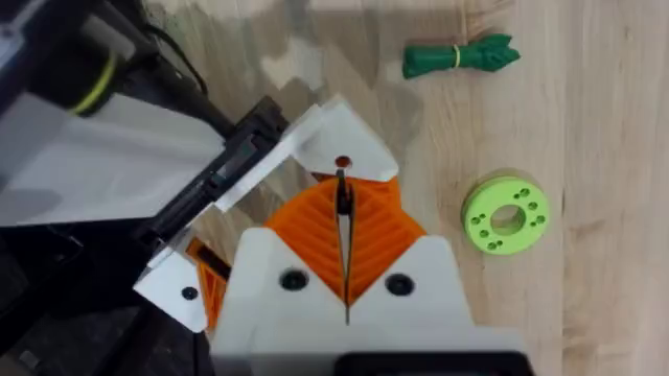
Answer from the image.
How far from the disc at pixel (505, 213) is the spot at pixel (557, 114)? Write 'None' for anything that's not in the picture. about 4.5 in
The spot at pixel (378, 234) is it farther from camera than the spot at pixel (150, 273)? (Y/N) N
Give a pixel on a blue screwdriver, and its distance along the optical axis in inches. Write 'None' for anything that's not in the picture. None
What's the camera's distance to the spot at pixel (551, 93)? about 14.8 in
